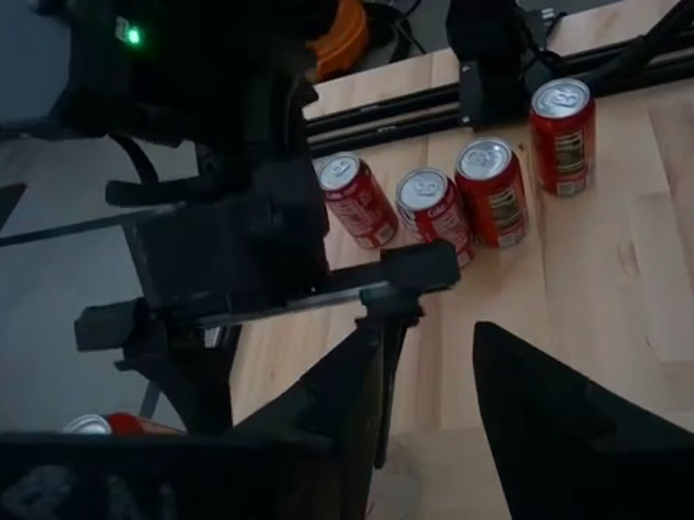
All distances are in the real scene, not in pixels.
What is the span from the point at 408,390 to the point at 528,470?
42.4 cm

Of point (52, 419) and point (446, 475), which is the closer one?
point (446, 475)

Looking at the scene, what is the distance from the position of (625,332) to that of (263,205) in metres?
0.393

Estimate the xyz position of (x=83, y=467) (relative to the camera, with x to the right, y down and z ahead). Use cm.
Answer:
(-1.9, 1.5, 3.6)

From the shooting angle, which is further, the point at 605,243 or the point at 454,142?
the point at 454,142

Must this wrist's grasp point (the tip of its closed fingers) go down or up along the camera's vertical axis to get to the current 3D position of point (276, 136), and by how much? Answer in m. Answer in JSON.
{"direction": "up", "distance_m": 0.073}

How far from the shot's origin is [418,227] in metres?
0.462

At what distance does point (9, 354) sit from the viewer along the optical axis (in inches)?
90.50

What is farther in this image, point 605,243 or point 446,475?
point 605,243

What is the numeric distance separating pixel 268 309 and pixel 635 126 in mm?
529

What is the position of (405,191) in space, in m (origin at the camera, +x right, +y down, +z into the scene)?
(0.059, -0.068, 0.464)

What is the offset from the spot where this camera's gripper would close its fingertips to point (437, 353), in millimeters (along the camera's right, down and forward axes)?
(77, 79, 383)

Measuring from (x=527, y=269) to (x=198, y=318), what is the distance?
0.381 meters

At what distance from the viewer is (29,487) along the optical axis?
3.7 centimetres

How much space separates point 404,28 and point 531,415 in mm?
2519

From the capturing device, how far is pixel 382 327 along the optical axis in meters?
0.213

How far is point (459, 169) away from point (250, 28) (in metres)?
0.287

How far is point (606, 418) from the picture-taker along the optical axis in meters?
0.059

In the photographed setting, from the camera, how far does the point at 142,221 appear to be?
0.601 feet

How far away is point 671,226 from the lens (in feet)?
1.476

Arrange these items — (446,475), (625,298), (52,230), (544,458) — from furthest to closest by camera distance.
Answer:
(52,230)
(625,298)
(446,475)
(544,458)

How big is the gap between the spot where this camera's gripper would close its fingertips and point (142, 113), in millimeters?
143

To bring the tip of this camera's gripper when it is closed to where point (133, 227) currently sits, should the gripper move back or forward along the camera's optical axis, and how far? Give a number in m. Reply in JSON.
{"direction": "forward", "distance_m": 0.076}

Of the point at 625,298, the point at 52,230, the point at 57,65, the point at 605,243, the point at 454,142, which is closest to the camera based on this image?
the point at 57,65

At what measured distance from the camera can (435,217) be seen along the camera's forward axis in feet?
1.472

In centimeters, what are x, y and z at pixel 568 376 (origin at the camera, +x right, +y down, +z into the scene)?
(3.6, 1.9, 7.3)

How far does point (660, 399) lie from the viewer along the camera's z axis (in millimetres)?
378
